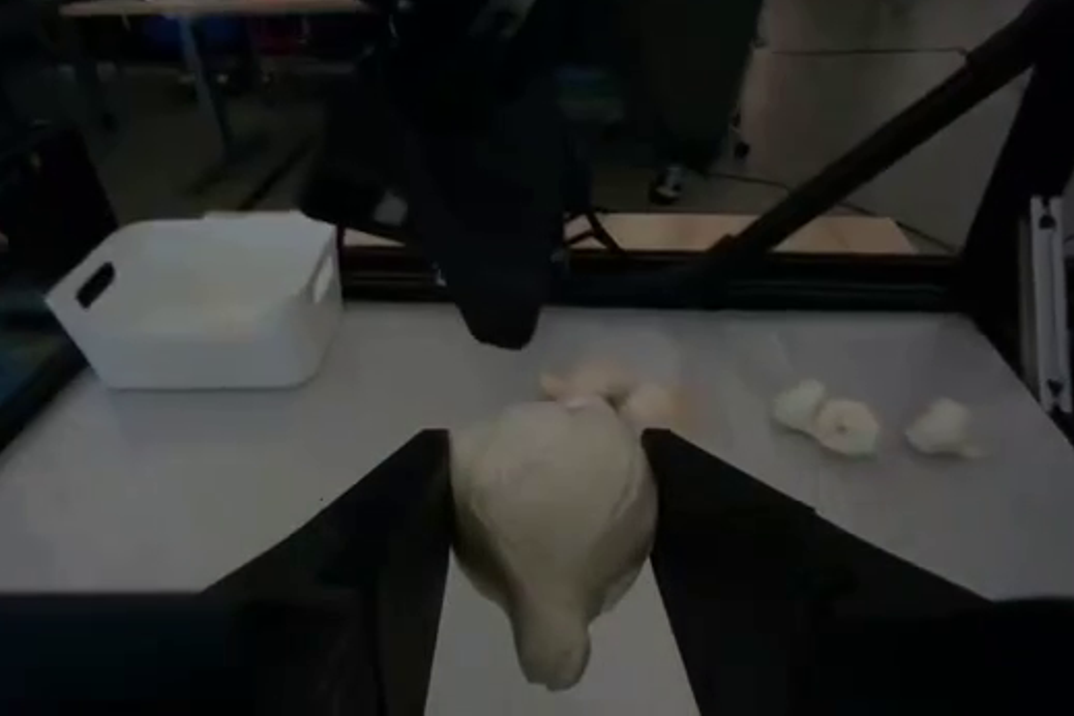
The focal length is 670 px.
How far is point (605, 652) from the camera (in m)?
0.34
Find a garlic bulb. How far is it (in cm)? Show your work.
Pixel: (936, 433)
Endpoints: (942, 398), (942, 454)
Apparent size = 454 - 398 = 56 px
Physical size ≈ 3.6 cm
Depth = focal length × physical size / apparent size = 670 × 3.6 / 56 = 43.1 cm
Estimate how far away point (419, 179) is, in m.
0.16
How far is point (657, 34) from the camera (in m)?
0.11
